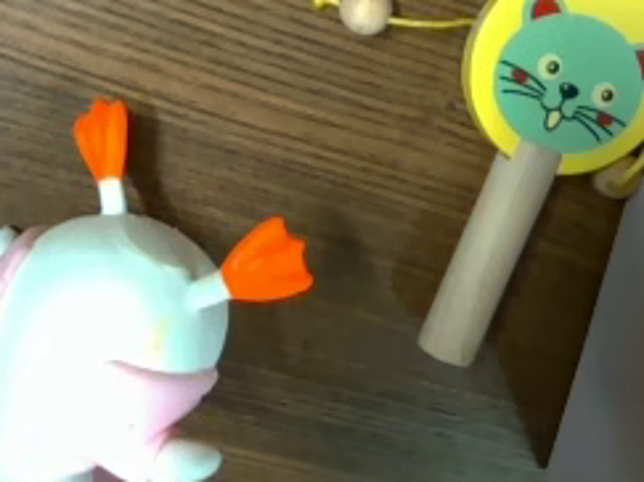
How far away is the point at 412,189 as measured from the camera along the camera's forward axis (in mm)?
217

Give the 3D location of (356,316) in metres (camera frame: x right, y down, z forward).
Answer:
(0.009, 0.020, 0.229)

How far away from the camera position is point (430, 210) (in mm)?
220

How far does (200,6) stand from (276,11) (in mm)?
18

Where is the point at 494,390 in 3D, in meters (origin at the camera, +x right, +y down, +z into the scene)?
(0.048, 0.042, 0.241)

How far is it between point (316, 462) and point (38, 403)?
0.303 ft

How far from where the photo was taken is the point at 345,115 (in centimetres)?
20.8

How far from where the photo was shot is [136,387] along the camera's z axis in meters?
0.176

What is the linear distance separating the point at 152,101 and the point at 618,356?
13.1cm

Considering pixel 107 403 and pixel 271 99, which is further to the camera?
pixel 271 99

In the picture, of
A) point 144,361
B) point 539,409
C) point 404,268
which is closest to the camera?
point 144,361

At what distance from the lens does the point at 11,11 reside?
19.2cm

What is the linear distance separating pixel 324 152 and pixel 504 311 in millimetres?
67

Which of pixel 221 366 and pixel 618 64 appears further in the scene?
pixel 221 366

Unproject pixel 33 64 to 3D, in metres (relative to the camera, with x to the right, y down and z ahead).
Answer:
(-0.067, -0.041, 0.196)

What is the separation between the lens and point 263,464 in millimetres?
243

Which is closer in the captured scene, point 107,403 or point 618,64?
point 107,403

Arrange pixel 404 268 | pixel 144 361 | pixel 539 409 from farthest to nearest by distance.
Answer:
pixel 539 409, pixel 404 268, pixel 144 361

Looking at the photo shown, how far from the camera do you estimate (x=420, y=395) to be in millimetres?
240

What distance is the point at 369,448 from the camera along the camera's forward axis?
24.4cm

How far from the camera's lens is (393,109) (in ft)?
0.686

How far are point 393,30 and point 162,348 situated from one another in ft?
0.297

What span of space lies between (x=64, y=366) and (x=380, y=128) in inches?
3.63
